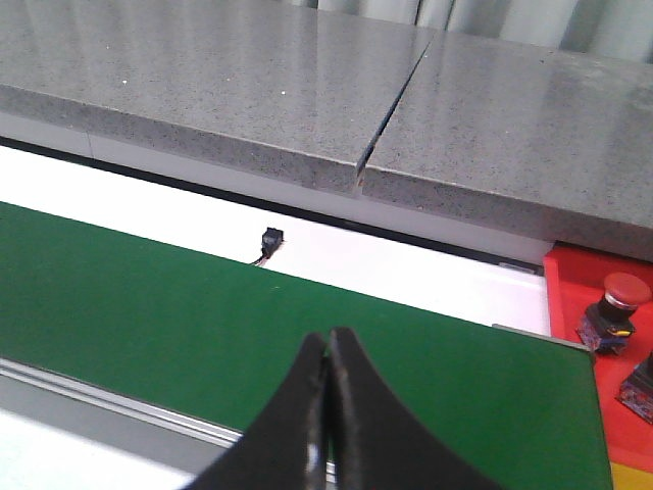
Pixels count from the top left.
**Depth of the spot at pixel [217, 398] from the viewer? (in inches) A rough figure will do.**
Looks like 13 inches.

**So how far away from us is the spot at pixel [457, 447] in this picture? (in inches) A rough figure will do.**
Close to 13 inches.

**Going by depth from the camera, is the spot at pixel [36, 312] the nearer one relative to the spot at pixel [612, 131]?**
Yes

